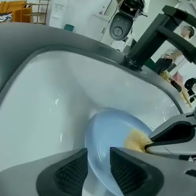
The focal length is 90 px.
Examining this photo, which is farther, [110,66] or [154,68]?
[154,68]

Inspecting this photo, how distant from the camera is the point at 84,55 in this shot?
173 millimetres

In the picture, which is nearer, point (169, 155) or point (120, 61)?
point (169, 155)

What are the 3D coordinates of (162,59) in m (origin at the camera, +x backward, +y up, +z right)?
(-1.339, 0.726, 1.169)

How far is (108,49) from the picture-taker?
227mm

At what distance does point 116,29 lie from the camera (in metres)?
1.15

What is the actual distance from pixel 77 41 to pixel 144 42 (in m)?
0.16

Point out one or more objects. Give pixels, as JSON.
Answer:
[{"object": "plate", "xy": [111, 129]}]

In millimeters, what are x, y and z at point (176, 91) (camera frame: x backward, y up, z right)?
(-387, 46, 423)

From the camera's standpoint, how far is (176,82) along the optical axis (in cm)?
215.8

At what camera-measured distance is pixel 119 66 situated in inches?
7.97

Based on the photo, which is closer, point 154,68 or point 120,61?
point 120,61

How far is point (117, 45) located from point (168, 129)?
7.234 feet

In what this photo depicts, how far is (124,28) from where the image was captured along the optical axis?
1104 mm

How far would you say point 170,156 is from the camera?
0.320ft

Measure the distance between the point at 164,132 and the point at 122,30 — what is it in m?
1.49

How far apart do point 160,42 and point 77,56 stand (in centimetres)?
21.1

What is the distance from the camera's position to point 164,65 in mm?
1346
